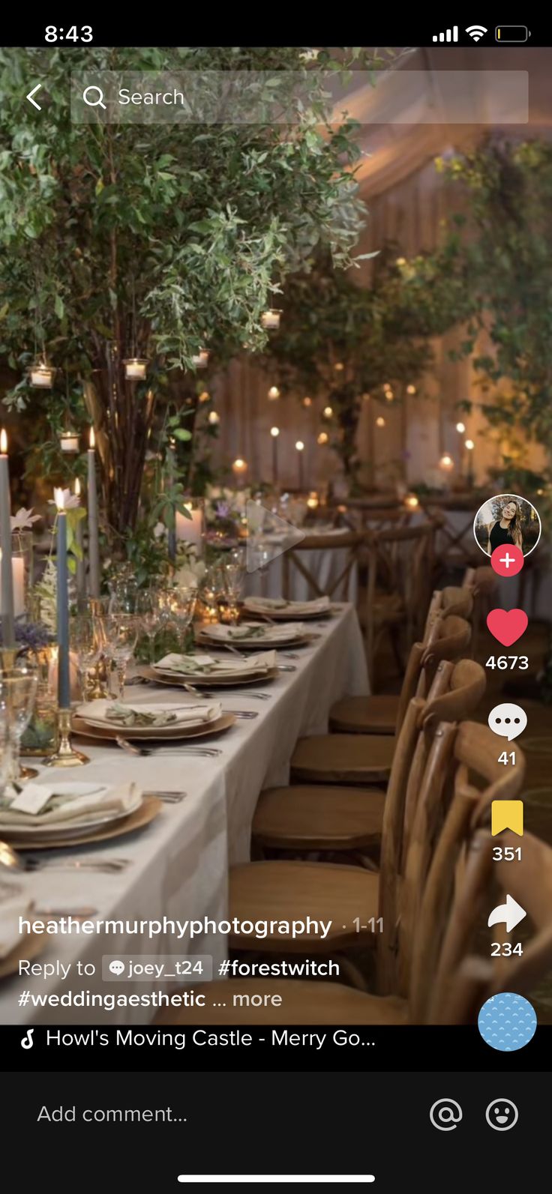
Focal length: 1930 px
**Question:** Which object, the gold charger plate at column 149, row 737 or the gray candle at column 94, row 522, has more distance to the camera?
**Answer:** The gray candle

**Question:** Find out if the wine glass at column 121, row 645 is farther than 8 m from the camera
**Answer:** No

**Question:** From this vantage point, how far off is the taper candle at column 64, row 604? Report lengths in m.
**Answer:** 3.4 m

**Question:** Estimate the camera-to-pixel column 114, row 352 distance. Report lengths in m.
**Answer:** 4.5 m

